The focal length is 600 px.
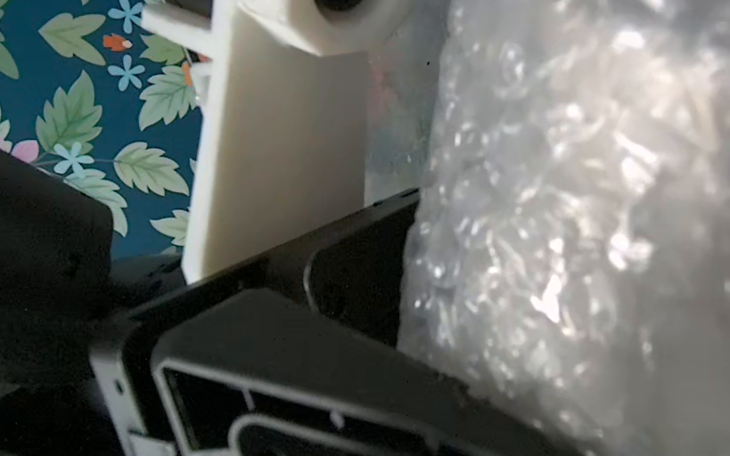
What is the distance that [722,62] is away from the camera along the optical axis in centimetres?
5.5

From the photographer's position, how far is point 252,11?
116 mm

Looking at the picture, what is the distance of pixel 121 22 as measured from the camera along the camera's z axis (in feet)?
2.115

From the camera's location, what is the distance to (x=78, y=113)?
25.67 inches

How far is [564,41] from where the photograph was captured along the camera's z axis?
2.76 inches

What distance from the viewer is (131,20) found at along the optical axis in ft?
2.122

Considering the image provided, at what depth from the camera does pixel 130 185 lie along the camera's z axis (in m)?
0.677

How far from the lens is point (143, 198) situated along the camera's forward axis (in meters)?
0.682

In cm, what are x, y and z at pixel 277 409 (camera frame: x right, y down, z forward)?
(-1.3, 2.7, 10.0)

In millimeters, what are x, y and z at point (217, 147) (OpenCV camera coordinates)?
(-29, -16, 134)

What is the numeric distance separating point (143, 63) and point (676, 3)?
26.05 inches

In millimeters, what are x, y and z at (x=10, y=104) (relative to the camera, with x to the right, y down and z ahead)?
(-325, -108, 638)

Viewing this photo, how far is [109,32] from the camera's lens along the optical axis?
2.113 feet
